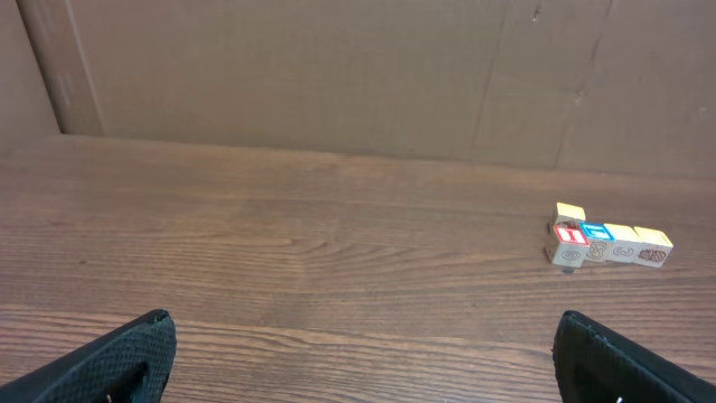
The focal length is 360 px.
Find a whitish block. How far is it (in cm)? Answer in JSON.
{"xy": [655, 250], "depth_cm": 38.8}
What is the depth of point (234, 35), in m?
0.545
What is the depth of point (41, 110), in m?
0.602
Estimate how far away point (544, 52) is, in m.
0.530
